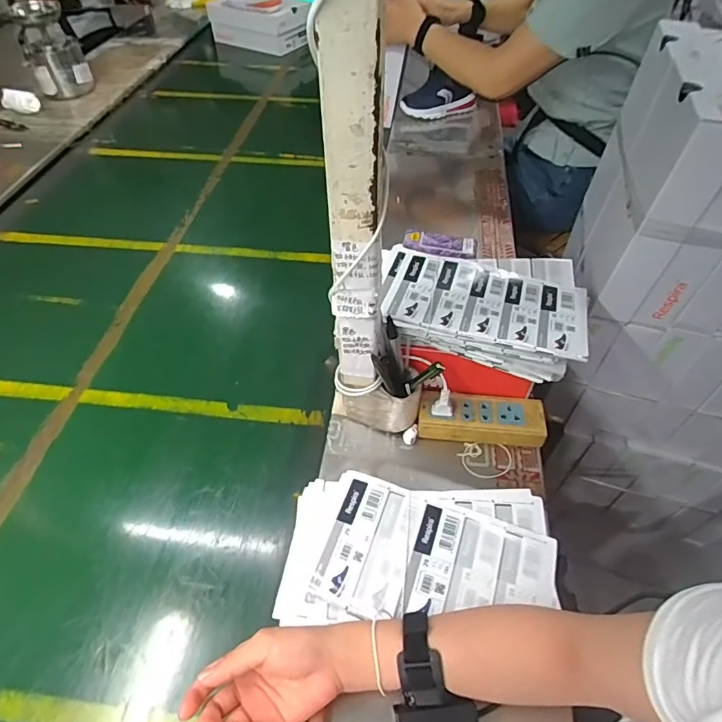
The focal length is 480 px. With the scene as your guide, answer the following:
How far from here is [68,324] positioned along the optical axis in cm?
79.3

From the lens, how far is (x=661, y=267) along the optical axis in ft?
1.896

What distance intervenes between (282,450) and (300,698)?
0.289m

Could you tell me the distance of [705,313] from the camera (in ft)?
2.192

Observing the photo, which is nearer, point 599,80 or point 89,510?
point 89,510

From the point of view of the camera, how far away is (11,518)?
56.2 centimetres

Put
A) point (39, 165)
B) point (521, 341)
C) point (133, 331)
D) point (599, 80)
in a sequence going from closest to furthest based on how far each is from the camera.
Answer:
1. point (521, 341)
2. point (133, 331)
3. point (599, 80)
4. point (39, 165)

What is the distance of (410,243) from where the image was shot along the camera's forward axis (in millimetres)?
805

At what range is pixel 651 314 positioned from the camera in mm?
636

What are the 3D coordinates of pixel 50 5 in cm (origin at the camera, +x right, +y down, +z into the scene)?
(-78.5, -90.0, 121.5)

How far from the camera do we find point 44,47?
49.01 inches

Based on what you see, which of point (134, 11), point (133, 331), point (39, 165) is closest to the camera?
point (133, 331)

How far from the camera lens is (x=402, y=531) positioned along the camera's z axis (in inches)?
20.06

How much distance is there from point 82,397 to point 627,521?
100.1cm

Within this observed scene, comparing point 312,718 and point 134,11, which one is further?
point 134,11

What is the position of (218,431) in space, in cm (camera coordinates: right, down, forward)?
(-19.5, 9.6, 65.4)

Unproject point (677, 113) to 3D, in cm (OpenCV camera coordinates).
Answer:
(34.6, -27.1, 52.5)

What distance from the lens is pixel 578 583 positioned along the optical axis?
3.848ft

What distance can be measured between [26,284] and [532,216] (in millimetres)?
1086

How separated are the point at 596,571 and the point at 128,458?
1097 mm

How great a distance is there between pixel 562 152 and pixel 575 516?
2.629 feet

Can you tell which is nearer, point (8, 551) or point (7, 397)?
point (8, 551)

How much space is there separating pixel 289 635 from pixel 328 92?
426 mm
